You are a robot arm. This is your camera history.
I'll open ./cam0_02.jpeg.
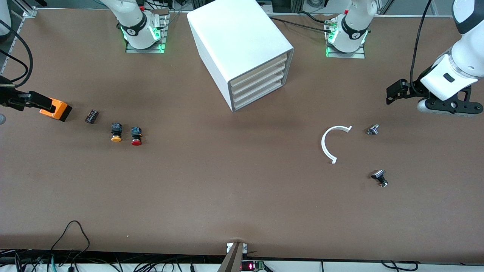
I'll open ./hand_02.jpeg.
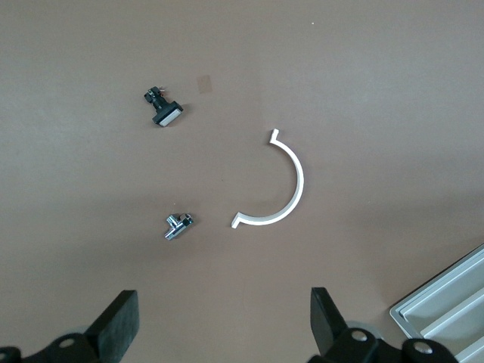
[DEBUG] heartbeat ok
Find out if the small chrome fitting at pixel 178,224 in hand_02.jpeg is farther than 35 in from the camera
no
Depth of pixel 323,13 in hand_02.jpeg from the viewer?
Approximately 19.7 in.
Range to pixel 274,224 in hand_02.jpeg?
21.9 in from the camera.
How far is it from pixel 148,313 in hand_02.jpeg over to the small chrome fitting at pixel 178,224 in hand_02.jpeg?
That's roughly 7.9 in.
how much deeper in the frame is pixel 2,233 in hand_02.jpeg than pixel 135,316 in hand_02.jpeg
Pixel 2,233 in hand_02.jpeg is farther by 15.8 in.
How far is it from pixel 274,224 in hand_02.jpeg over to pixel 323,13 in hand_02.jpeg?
About 15.1 in.
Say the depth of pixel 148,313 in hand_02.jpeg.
That's 22.8 in.
